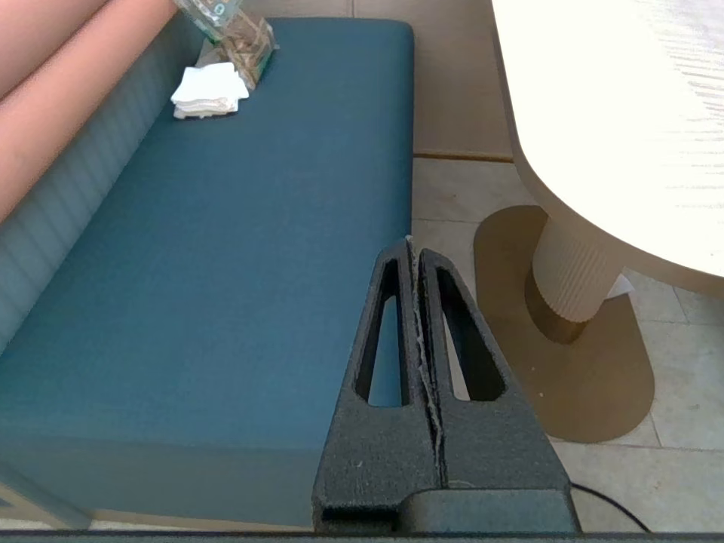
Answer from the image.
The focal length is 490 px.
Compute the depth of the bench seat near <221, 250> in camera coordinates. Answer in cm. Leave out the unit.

75.0

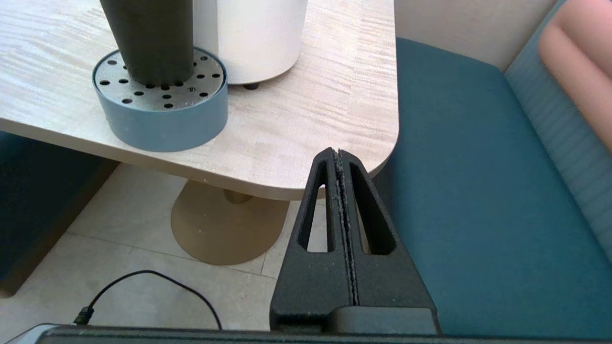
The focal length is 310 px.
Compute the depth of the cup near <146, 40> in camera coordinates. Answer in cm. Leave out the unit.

25.4

